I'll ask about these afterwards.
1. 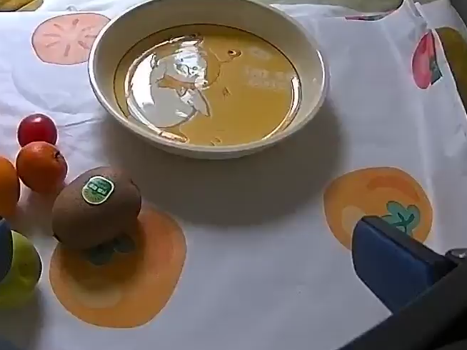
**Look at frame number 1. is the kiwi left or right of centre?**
left

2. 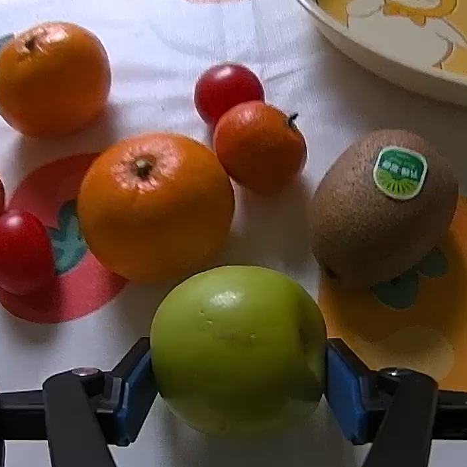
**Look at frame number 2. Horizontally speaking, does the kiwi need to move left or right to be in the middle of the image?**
left

